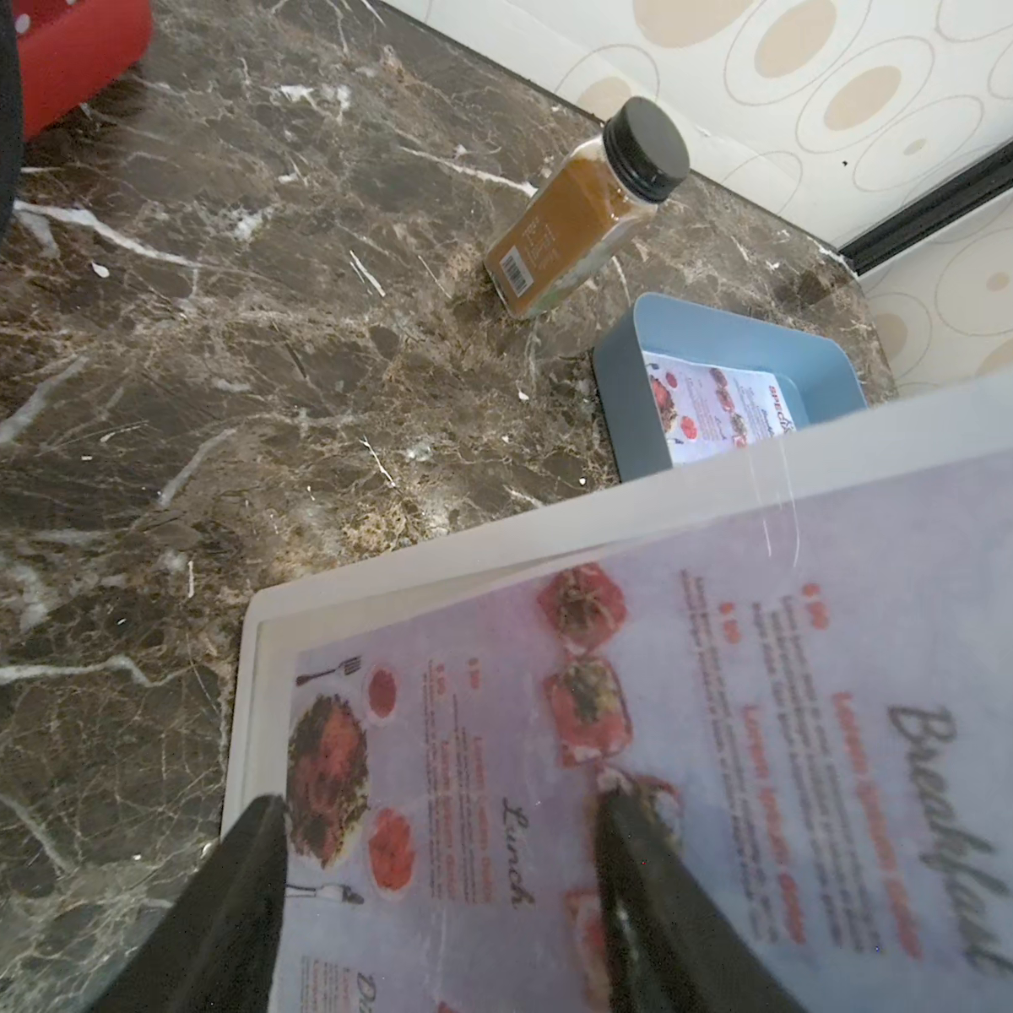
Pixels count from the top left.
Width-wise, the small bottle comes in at two inches.
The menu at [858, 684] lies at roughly three inches from the camera.
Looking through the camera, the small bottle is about ten inches away.
